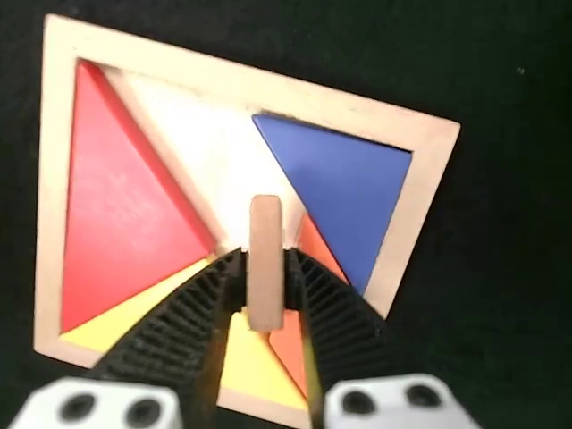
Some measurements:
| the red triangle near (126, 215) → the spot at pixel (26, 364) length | 87 millimetres |
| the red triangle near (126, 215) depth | 139 millimetres |
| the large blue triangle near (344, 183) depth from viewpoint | 125 millimetres |
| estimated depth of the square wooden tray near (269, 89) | 123 millimetres |
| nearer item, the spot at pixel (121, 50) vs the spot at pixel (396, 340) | the spot at pixel (396, 340) |
